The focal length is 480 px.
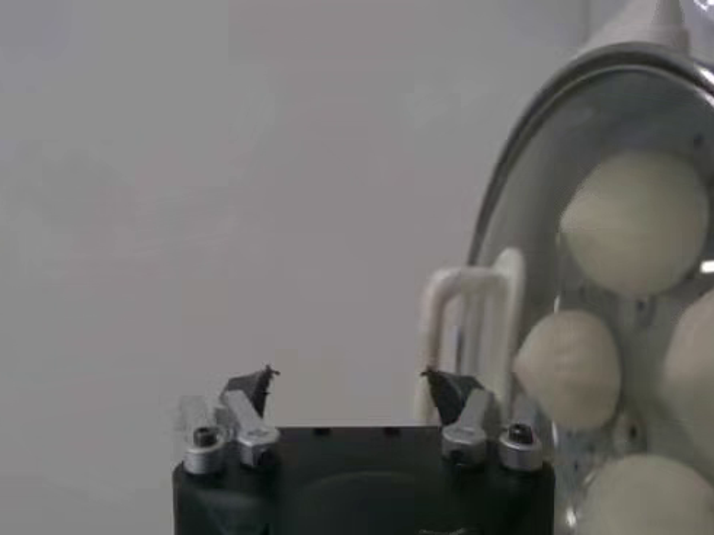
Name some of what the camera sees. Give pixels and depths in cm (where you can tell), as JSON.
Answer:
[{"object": "handle", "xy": [474, 314]}, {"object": "baozi", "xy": [634, 218], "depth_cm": 26.8}]

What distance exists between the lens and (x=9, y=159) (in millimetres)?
546

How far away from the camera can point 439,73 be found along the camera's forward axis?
0.65 metres

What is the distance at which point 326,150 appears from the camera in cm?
60.9

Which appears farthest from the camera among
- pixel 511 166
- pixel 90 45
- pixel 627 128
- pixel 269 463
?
pixel 90 45

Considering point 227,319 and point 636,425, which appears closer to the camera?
point 636,425

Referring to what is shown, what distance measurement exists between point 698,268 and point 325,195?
1.363 ft

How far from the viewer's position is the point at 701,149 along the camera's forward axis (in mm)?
246

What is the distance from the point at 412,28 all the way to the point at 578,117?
0.47m

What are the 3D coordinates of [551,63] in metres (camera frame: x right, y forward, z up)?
(0.260, 0.658, 0.274)

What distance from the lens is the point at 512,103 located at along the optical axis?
64.4cm

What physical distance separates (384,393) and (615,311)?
1.042 feet

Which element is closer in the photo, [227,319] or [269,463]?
[269,463]

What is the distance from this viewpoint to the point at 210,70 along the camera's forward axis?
2.002 ft

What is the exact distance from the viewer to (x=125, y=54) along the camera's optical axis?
595 mm

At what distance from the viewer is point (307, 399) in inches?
21.86

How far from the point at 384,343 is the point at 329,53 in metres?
0.39

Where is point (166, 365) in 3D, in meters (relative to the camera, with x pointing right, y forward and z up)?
(-0.221, 0.538, -0.113)
